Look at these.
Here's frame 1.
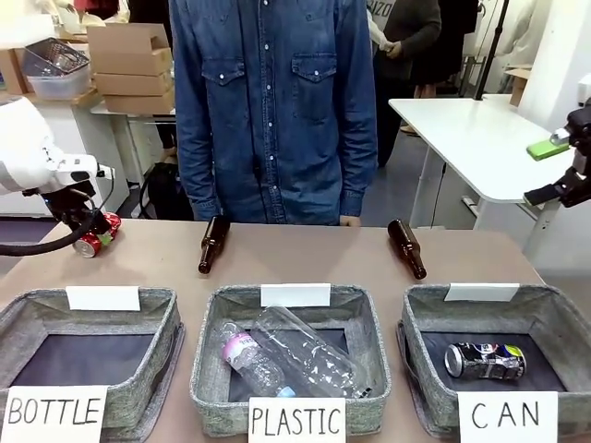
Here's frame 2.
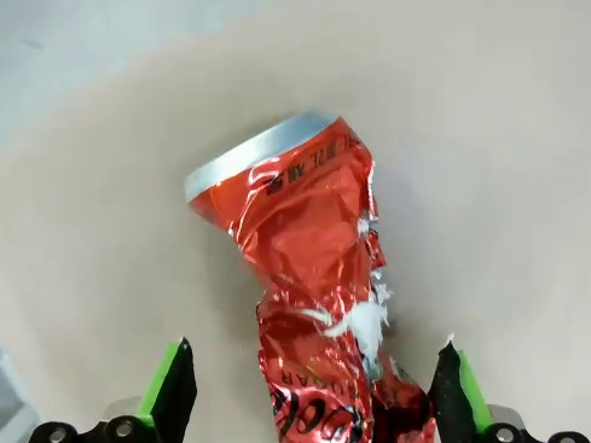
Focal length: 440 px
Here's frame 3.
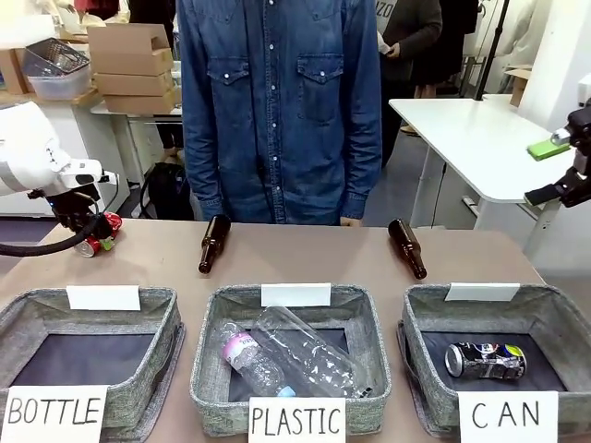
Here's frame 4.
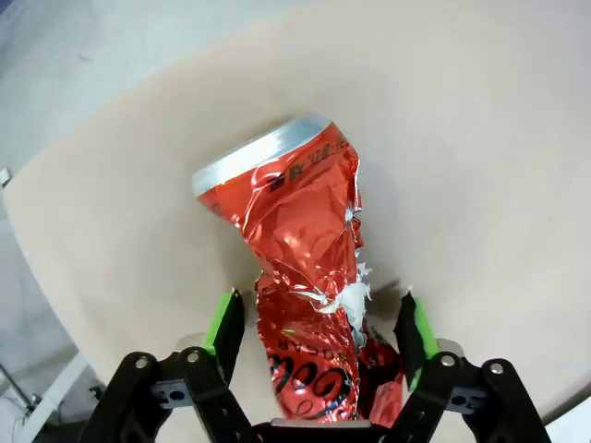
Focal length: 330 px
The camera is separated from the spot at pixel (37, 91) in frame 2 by 1001 mm.
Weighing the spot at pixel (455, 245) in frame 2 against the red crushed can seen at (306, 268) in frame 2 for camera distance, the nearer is the red crushed can seen at (306, 268) in frame 2.
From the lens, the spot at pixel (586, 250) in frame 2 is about 159 mm away.
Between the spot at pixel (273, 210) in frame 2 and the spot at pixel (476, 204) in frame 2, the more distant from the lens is the spot at pixel (476, 204) in frame 2.
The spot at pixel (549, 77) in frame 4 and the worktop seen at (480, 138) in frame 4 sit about 64 mm from each other.
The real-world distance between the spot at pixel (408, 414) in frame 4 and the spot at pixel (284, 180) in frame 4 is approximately 80 mm.
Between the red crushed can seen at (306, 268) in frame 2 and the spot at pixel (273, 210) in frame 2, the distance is 18 mm.
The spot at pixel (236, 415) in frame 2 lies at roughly 163 mm from the camera.
